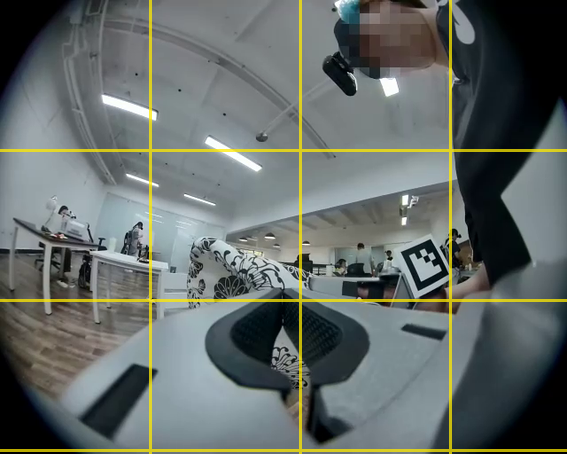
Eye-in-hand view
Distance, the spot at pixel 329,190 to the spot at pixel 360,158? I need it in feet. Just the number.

3.2

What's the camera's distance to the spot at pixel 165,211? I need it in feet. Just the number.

14.5

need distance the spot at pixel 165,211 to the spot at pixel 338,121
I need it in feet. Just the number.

21.3

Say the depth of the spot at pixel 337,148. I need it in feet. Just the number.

9.0

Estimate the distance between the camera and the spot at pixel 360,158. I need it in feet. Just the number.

8.0

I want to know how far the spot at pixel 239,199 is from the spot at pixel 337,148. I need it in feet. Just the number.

15.6

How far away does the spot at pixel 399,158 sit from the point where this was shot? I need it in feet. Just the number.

6.2

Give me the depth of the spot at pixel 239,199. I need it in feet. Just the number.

20.1

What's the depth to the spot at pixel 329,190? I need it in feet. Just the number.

9.4

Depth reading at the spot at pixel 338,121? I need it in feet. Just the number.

6.9

